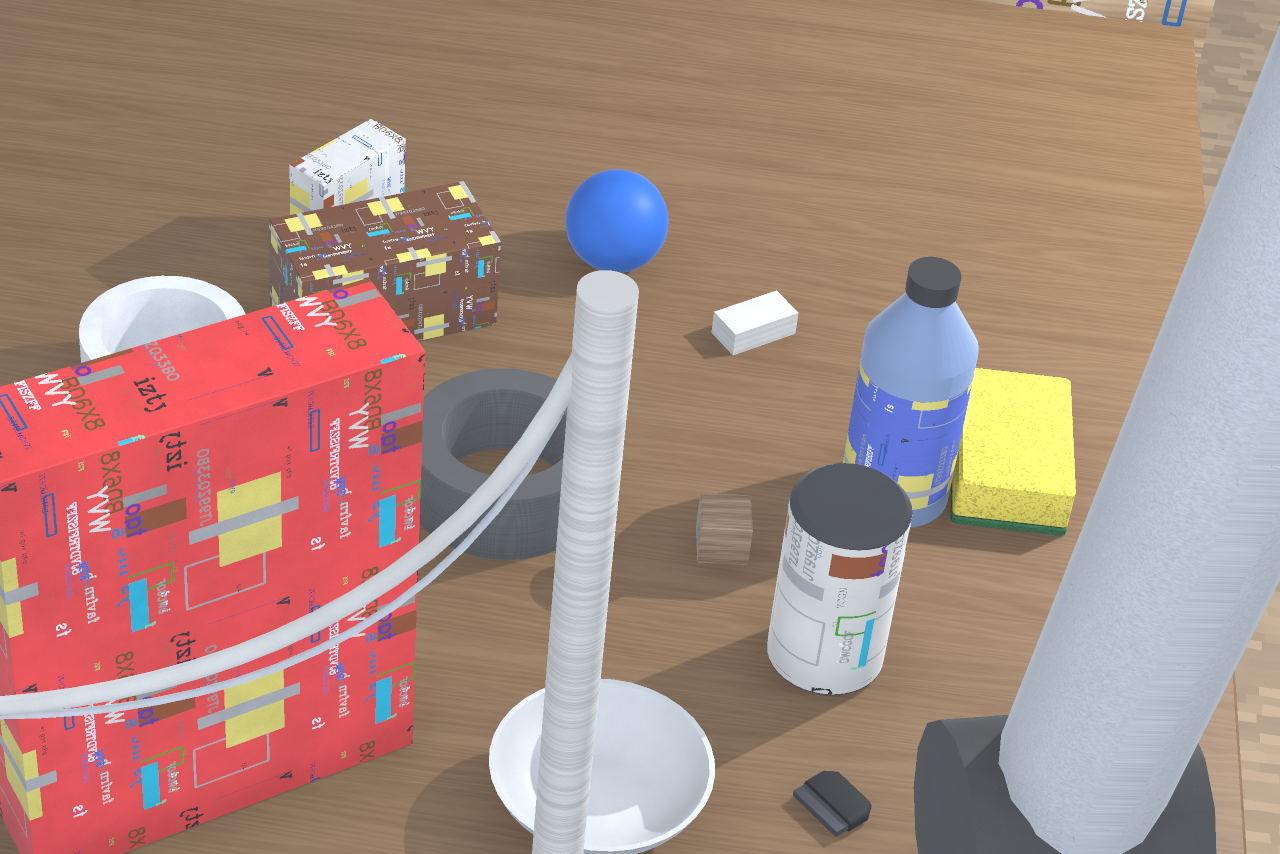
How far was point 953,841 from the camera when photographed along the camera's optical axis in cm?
127.5

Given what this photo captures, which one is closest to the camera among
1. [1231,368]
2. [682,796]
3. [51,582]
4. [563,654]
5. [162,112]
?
[1231,368]

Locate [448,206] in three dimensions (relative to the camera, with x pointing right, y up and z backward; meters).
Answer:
(-0.120, 0.138, -1.719)

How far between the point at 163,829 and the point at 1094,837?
48.4 cm

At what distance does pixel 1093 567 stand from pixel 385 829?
1.555 ft

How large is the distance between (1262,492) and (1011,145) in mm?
930

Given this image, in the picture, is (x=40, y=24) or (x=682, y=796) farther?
(x=40, y=24)

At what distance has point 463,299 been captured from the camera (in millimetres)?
1717

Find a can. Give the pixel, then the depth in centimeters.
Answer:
[838, 578], 146.2 centimeters

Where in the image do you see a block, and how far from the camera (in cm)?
[754, 322], 173.7 cm

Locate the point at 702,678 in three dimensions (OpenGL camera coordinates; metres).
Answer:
(0.035, -0.140, -1.530)

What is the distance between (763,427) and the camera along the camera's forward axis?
5.544 feet

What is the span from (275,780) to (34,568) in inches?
9.40

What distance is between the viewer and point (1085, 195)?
189.4cm

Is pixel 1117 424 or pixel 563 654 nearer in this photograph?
pixel 563 654

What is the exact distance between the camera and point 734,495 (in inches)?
62.96

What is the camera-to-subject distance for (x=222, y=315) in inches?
65.38

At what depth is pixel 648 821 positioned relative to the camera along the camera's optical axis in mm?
1446

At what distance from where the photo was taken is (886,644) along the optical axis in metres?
1.528
